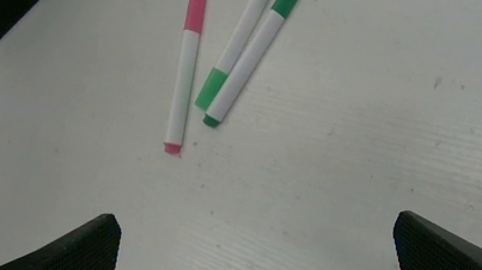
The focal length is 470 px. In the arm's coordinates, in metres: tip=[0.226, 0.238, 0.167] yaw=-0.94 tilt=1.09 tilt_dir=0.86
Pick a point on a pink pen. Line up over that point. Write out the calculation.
Pink pen: pixel (183, 74)
Going straight down, the gripper lands at: (360, 225)
Error right in the image ≈ -0.124 m
Error up in the image ≈ 0.110 m
Image right, in the arm's axes = (cos(yaw), sin(yaw)) = (cos(-0.94), sin(-0.94)) = (0.590, -0.808)
Image up, in the arm's axes = (-sin(yaw), cos(yaw)) = (0.808, 0.590)
Move = error right × image right + error up × image up = -0.124 × (0.590, -0.808) + 0.110 × (0.808, 0.590) = (0.016, 0.165) m
Goal = tip + move = (0.226, 0.238) + (0.016, 0.165) = (0.242, 0.403) m
Length of the move = √(0.016² + 0.165²) = 0.166 m
Already lined up (within 0.02 m)? 0.166 ≥ 0.02, so no
